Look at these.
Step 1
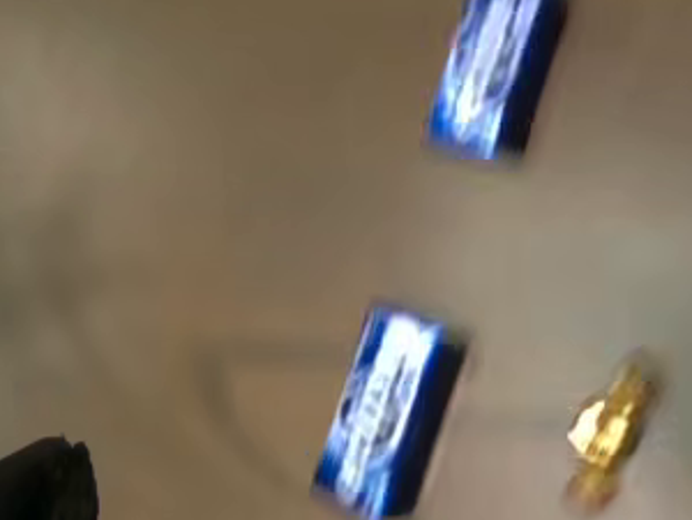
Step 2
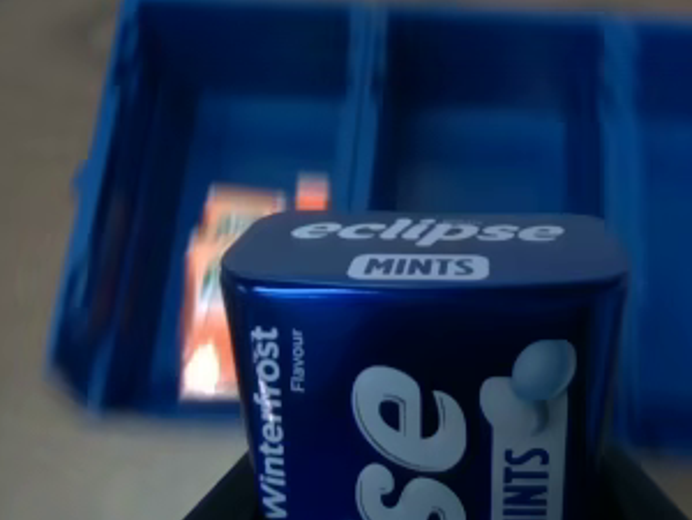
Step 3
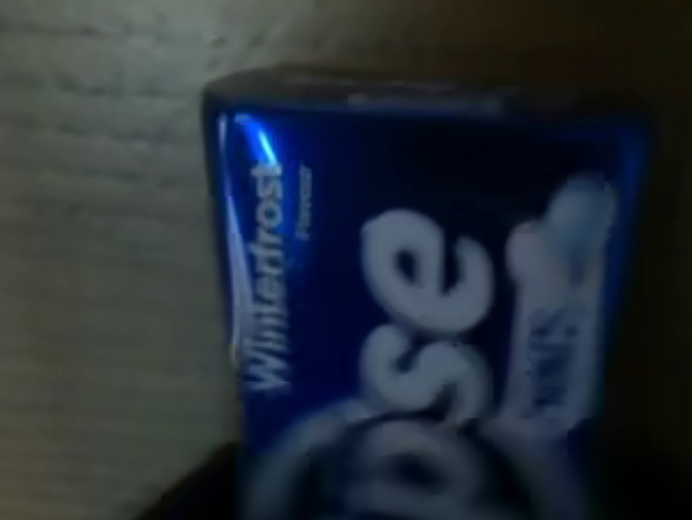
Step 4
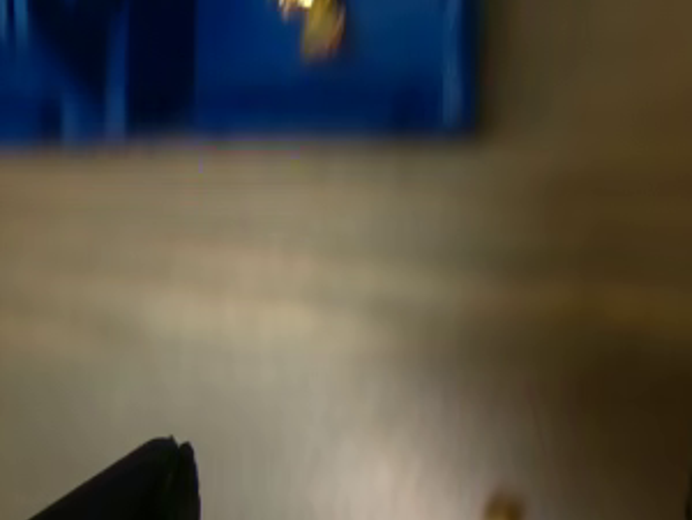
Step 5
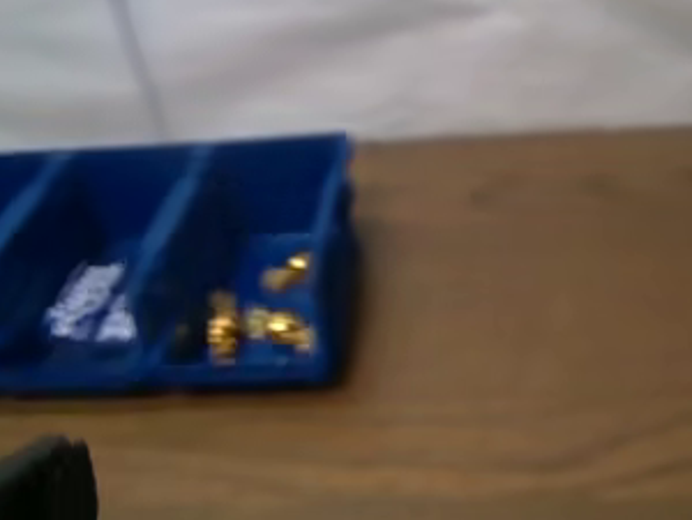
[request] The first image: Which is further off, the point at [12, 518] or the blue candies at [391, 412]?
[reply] the blue candies at [391, 412]
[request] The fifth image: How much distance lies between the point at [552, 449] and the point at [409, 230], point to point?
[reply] 21 cm
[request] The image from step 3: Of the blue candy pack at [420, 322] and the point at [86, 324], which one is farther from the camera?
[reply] the point at [86, 324]
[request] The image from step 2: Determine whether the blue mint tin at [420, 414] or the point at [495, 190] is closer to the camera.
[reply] the blue mint tin at [420, 414]
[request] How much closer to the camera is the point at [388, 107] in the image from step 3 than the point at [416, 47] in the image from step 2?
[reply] 26 cm
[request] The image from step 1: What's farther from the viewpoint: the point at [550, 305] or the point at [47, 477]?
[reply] the point at [550, 305]
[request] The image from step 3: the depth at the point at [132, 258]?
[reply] 9 cm
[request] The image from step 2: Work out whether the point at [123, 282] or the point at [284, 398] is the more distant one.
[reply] the point at [123, 282]
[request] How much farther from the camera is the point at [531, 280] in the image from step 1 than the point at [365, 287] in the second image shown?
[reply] 23 cm
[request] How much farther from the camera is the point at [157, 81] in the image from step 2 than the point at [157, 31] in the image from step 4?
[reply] 11 cm
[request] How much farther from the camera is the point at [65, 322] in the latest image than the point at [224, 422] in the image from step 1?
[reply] 11 cm
